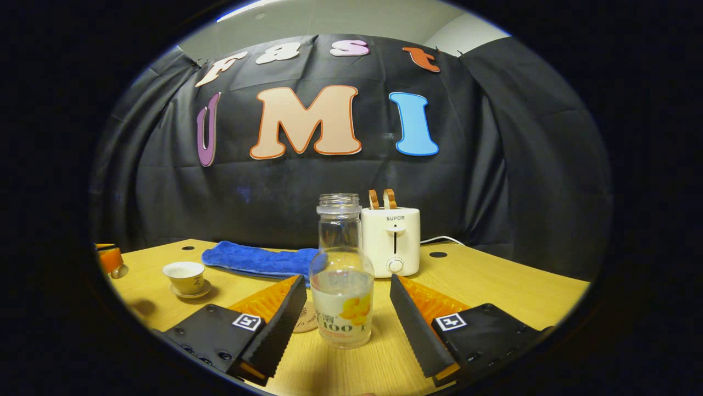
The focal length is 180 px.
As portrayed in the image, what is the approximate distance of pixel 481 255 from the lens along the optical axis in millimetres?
434

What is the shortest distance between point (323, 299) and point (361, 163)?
514 millimetres

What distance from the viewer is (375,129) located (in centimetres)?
58.2

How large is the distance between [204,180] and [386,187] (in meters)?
0.70

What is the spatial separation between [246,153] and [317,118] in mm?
307

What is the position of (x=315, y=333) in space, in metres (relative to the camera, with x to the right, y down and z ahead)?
(-0.054, 0.221, 0.189)

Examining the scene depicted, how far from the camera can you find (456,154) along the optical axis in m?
0.60

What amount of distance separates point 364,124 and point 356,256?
0.57 meters

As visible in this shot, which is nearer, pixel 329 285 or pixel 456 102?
pixel 329 285

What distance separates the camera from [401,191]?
598mm

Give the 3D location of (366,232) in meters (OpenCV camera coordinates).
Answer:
(0.032, 0.076, 0.381)

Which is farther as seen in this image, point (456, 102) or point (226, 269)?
point (456, 102)

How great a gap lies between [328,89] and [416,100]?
0.37m

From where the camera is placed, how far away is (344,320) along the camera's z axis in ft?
0.47

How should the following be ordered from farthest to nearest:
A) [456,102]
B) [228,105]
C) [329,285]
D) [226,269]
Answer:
[456,102] → [228,105] → [226,269] → [329,285]

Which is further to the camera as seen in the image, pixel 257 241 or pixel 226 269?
pixel 257 241

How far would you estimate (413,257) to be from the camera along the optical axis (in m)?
0.36

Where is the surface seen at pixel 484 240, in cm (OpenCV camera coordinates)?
(62.0, 19.9, 62.5)

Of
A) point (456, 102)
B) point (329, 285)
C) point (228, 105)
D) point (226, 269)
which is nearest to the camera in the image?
point (329, 285)

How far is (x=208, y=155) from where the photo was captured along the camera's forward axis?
0.49 metres

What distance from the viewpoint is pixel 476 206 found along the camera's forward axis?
609 millimetres

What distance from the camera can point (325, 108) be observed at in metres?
0.56

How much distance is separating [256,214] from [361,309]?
0.56 m
